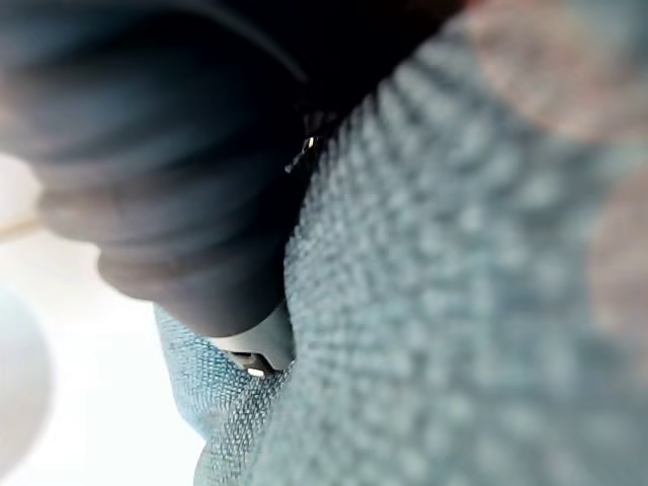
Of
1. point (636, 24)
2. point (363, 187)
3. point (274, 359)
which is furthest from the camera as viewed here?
point (274, 359)

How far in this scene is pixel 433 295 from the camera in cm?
4.5

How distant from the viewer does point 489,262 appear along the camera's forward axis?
4.0cm

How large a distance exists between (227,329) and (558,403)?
0.068 metres

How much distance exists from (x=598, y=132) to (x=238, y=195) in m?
0.052

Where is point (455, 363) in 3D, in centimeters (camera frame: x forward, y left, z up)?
(4.2, -1.9, -1.5)

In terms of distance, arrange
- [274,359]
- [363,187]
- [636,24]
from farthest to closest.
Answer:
[274,359], [363,187], [636,24]

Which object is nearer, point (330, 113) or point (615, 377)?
point (615, 377)

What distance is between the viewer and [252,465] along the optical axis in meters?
0.084

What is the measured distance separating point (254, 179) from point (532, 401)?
55 millimetres

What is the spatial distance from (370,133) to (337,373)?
0.046 meters

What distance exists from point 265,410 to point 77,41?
88 mm

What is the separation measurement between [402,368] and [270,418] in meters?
0.052

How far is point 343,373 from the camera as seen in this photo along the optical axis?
0.058 metres

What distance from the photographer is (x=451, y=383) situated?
42 millimetres

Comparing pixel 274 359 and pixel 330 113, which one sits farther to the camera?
pixel 274 359

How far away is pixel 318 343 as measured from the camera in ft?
0.221

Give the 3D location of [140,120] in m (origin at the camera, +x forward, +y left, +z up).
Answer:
(0.044, 0.025, 0.019)

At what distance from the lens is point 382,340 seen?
0.052 m

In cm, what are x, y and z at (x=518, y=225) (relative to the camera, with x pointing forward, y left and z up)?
(3.8, -2.5, 0.4)

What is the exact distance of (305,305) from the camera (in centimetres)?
7.1

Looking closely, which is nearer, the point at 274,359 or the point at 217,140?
the point at 217,140

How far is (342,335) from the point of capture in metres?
0.060
